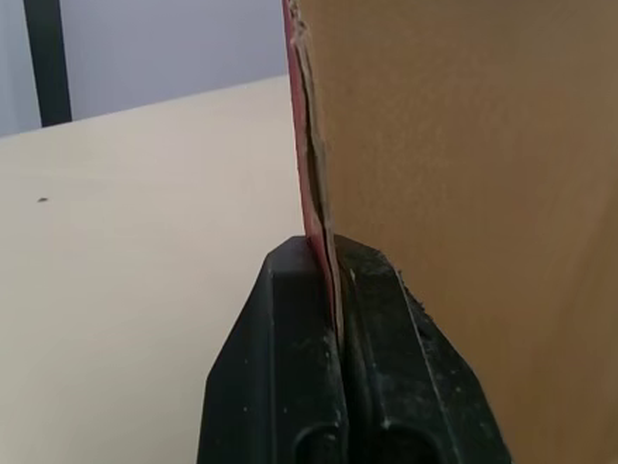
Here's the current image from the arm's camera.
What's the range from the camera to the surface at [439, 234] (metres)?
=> 0.134
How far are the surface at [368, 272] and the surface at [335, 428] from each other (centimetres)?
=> 2.3
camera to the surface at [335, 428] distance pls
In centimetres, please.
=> 5.8
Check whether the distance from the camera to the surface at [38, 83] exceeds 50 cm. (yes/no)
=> Yes.
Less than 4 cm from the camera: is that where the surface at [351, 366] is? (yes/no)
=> No.
